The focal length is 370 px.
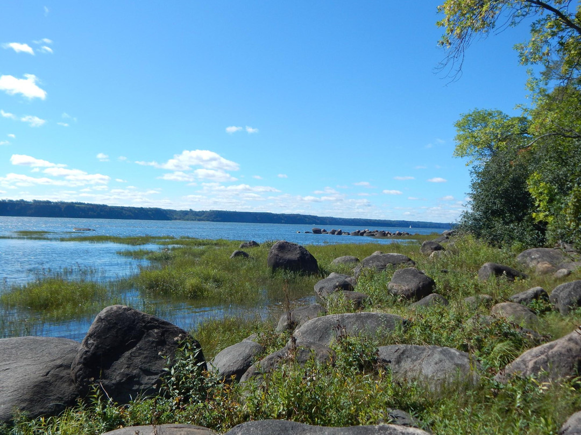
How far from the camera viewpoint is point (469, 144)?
3844 centimetres

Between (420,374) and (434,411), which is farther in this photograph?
(420,374)

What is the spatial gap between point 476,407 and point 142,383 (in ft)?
14.7

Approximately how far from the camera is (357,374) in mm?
4980

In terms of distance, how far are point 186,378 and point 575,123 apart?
1819cm

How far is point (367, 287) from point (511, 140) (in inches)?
432

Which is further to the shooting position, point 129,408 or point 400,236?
point 400,236

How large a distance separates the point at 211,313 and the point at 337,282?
447 centimetres

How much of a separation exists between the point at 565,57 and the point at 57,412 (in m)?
16.5

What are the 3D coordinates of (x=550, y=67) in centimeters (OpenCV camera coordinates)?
(900, -520, 1293)

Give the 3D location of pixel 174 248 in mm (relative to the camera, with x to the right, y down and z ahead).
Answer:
(-10055, 2717, 32250)

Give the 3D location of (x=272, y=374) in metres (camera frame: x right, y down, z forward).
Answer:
(-0.22, 1.93, 4.59)

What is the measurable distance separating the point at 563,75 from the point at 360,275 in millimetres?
9645

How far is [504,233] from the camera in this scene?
18.8 meters

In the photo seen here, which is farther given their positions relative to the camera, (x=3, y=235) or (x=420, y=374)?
(x=3, y=235)

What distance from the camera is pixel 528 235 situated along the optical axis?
17578mm

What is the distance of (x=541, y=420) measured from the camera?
352cm

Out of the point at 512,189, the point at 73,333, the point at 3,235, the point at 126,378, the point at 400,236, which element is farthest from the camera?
the point at 400,236

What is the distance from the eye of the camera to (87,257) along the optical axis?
1057 inches

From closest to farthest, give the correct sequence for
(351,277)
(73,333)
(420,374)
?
(420,374) < (73,333) < (351,277)

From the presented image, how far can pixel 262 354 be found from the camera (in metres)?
6.31

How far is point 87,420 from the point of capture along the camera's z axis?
447cm

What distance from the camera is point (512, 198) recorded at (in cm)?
1919
